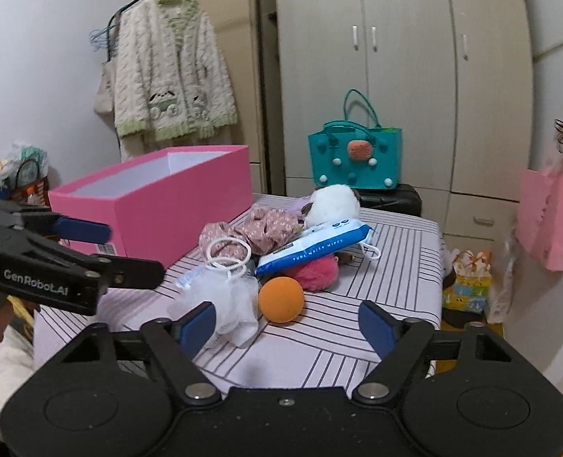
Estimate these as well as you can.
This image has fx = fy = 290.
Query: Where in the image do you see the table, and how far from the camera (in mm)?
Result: column 388, row 252, 356 millimeters
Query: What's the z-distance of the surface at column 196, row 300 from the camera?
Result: 221 millimeters
